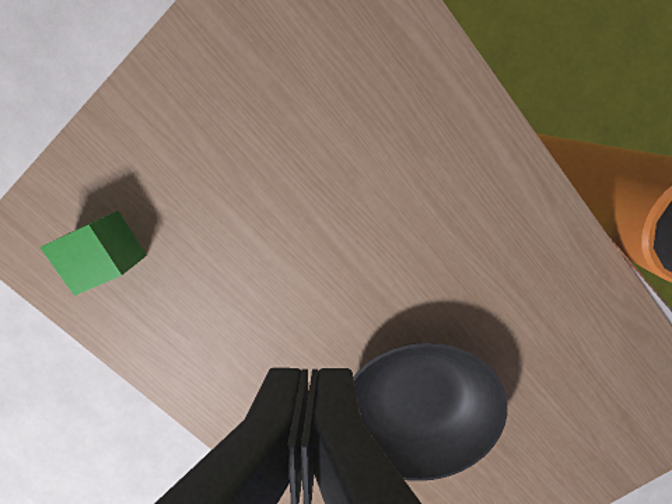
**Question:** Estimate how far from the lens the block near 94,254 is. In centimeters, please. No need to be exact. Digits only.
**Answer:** 30

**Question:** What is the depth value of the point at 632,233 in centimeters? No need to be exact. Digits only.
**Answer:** 32

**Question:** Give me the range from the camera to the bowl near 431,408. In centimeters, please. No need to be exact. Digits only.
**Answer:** 38

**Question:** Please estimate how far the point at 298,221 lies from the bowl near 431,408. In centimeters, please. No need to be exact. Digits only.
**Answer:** 21

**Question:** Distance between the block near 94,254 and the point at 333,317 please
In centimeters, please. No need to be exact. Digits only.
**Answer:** 18

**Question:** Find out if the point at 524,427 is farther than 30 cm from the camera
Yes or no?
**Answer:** Yes

